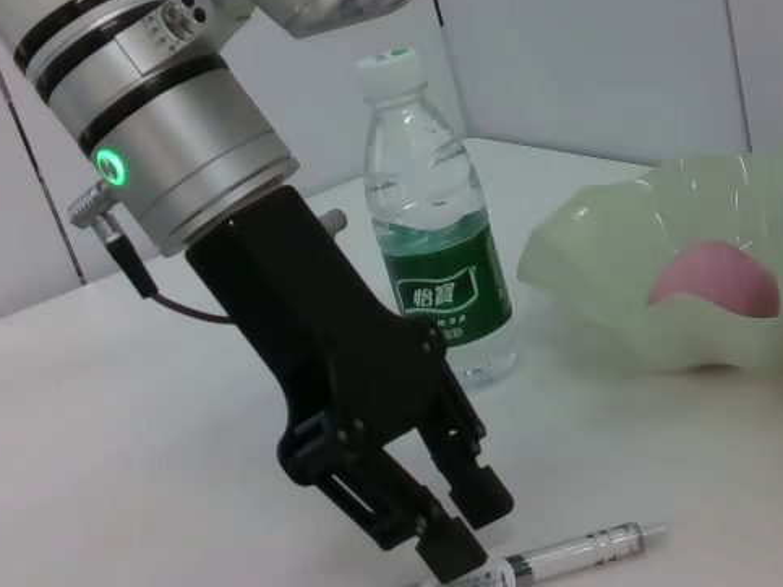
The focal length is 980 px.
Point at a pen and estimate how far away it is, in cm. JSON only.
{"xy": [582, 553], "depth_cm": 37.2}
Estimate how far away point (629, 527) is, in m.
0.379
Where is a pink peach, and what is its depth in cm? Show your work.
Location: (715, 278)
Endpoints: (665, 269), (776, 284)
Span in pixels = sqrt((776 - 665)**2 + (284 - 269)**2) = 112 px
Physical span ~ 5.4 cm
Distance from the camera = focal length * physical span / span in pixels = 980 * 5.4 / 112 = 47.2 cm
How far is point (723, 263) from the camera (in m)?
0.473
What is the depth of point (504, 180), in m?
0.862
